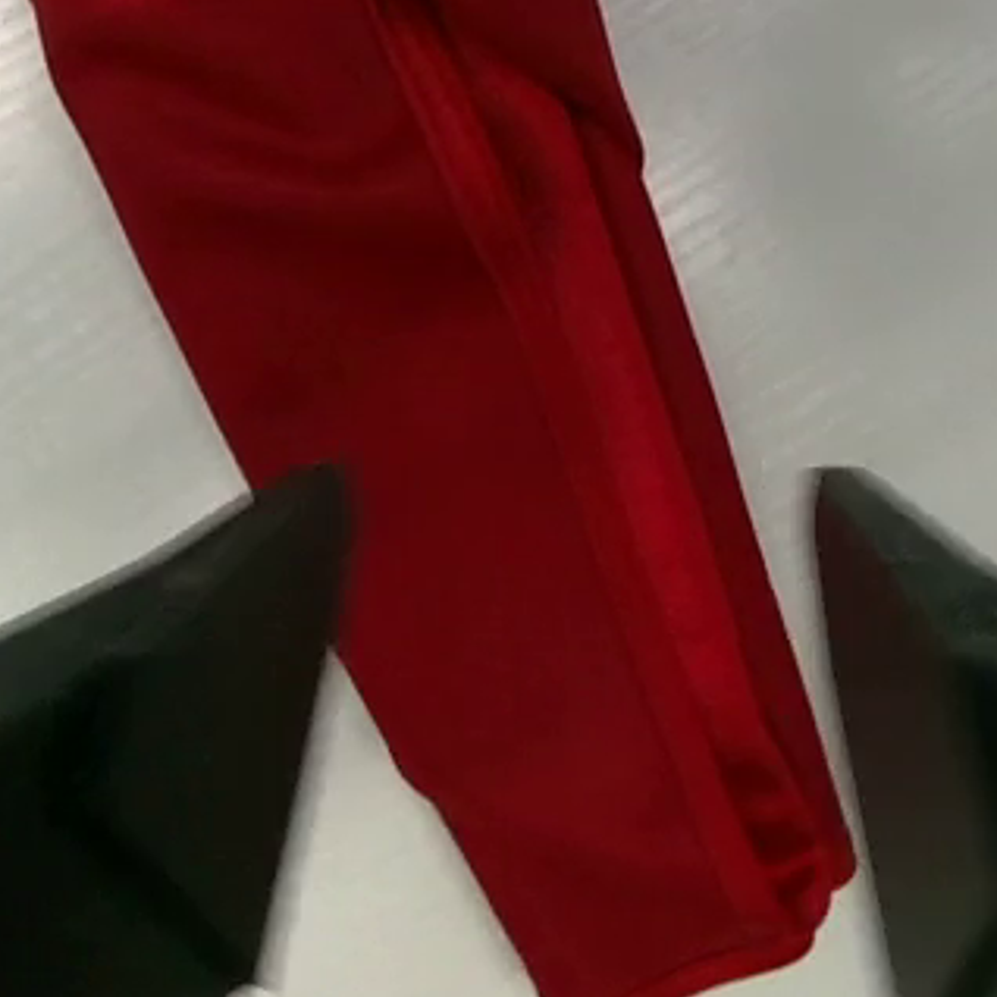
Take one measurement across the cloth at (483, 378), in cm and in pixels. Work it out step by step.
True size ≈ 8.6 cm
Opposite edges: (237, 454), (684, 317)
Size in the image = sqrt((684 - 237)^2 + (454 - 317)^2) = 468 px
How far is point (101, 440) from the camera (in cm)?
21.7
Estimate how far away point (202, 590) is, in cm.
11.7
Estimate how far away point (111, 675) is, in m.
0.097
